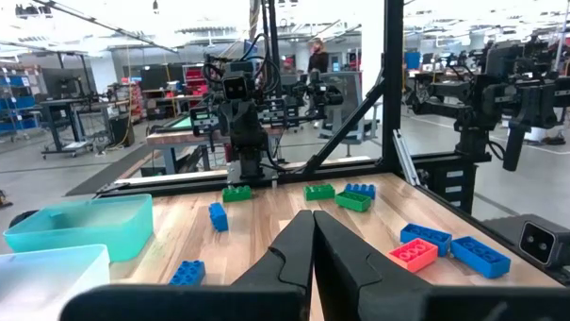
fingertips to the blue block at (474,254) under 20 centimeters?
nope
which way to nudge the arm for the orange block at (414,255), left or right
right
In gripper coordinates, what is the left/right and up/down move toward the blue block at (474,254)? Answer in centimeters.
22.3 right, then 17.3 down
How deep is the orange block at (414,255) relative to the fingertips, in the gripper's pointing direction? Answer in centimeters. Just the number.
23.7
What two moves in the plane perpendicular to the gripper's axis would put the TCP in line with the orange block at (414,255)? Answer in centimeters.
15.0 right, then 17.9 down
